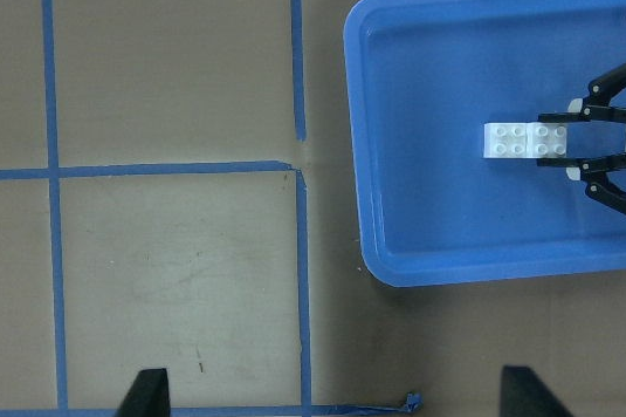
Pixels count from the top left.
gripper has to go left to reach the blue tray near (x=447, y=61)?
no
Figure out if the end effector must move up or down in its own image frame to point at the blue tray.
up
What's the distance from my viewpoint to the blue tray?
20.2 inches
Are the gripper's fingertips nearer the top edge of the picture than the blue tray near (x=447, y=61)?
no
